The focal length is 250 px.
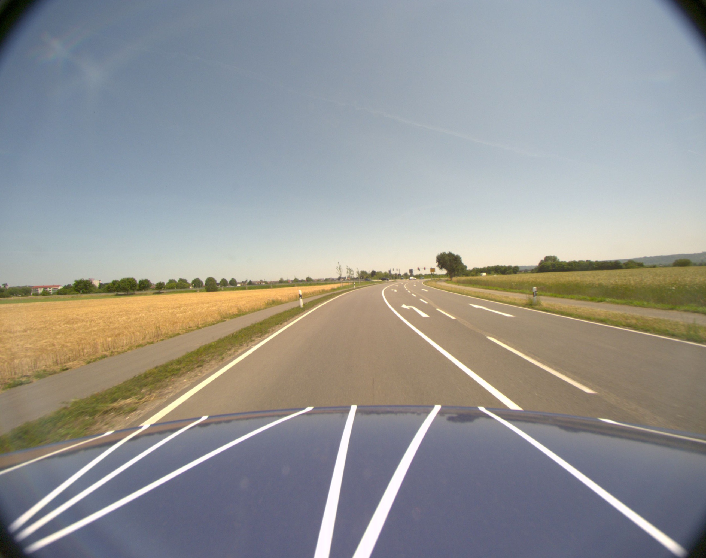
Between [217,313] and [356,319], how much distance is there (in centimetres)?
1331

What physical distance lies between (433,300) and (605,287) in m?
10.8

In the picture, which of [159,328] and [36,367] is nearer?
[36,367]

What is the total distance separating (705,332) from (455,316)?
20.8ft

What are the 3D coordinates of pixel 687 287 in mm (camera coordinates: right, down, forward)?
(16343, 295, 12146)

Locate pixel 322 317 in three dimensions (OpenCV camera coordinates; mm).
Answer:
(-1398, 1568, 10927)

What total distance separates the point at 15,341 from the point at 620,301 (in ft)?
95.7

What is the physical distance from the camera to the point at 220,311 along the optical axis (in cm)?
1931

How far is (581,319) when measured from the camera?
30.0 feet

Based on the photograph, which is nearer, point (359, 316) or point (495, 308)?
point (359, 316)

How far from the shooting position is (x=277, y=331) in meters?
8.36

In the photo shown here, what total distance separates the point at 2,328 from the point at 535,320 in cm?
2857

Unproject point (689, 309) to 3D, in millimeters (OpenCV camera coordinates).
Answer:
(14015, 1151, 10375)

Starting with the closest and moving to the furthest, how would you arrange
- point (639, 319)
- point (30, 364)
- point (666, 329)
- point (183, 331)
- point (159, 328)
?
point (666, 329), point (30, 364), point (639, 319), point (159, 328), point (183, 331)

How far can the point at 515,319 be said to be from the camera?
9503 mm

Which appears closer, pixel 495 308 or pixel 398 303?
pixel 495 308

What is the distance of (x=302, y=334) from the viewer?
760 centimetres

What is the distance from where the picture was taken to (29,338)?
1094 centimetres

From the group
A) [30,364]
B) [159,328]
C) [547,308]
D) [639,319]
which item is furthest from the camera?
[159,328]

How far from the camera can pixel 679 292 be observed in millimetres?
11849

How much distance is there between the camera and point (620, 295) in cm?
1476

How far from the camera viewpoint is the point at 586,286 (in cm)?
1730

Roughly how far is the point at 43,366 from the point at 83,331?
499 centimetres
